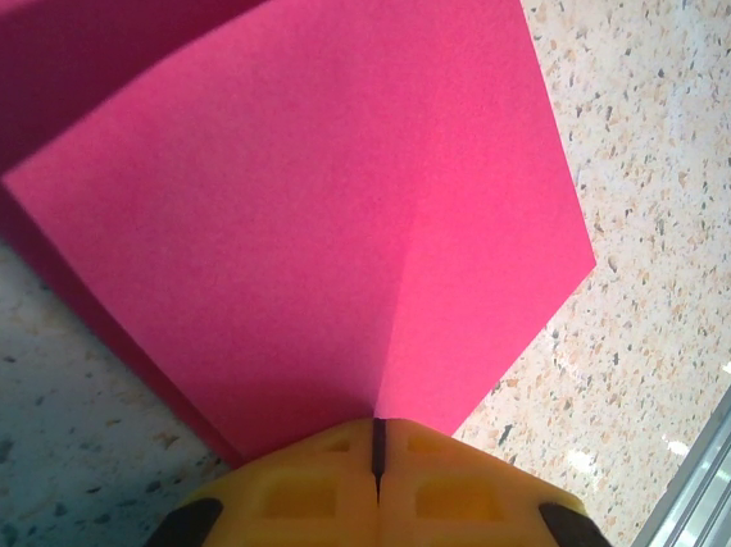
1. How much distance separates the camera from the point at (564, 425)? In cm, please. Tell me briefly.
The point at (564, 425) sits 13.6 cm from the camera.
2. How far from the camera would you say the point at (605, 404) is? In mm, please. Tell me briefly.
The point at (605, 404) is at a depth of 147 mm.
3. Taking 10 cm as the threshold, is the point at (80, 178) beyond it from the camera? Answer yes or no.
No.
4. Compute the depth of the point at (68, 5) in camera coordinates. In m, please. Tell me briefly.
The distance from the camera to the point at (68, 5) is 0.054 m.
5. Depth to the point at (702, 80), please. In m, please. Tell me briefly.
In this image, the depth of the point at (702, 80) is roughly 0.144 m.
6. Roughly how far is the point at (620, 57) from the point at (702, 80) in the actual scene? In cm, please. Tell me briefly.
The point at (702, 80) lies at a distance from the point at (620, 57) of about 4.6 cm.
